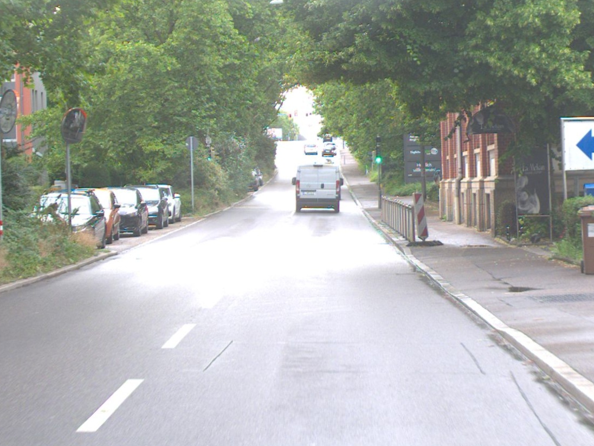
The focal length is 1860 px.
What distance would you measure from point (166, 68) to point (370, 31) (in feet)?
113

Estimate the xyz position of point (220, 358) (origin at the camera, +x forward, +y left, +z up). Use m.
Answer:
(16.12, 0.66, -1.17)

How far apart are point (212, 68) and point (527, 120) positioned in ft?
120

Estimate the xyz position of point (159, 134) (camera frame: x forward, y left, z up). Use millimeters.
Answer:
(76345, 5627, 3611)

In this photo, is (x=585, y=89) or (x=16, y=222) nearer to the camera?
(x=16, y=222)

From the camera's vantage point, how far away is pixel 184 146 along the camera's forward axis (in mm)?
75660

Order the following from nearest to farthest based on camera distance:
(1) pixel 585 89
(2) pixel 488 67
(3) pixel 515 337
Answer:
(3) pixel 515 337, (1) pixel 585 89, (2) pixel 488 67

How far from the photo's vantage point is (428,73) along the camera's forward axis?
4058 cm

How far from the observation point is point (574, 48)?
37279mm

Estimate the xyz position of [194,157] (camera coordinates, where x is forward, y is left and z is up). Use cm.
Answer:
(7608, 418, 265)

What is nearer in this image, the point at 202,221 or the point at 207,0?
the point at 202,221

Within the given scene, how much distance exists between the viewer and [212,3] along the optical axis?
74773mm

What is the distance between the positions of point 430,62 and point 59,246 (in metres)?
9.42

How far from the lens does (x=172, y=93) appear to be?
75124 mm

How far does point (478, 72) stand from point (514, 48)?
164 cm

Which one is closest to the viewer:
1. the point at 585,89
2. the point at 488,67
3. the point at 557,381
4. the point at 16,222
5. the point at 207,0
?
the point at 557,381

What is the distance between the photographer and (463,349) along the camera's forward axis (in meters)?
17.3

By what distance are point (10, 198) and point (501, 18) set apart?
420 inches

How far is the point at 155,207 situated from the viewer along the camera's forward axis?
5625 cm

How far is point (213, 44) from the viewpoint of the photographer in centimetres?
7517

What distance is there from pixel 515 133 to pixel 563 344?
28874mm

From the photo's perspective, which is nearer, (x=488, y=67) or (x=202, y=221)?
(x=488, y=67)

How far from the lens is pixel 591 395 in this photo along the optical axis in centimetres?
1315
